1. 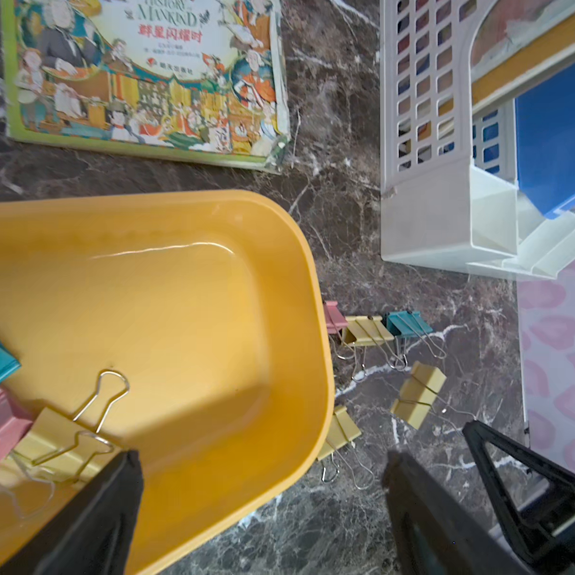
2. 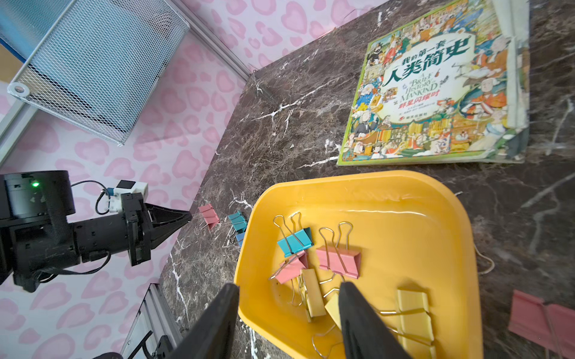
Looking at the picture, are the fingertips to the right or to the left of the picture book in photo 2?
Left.
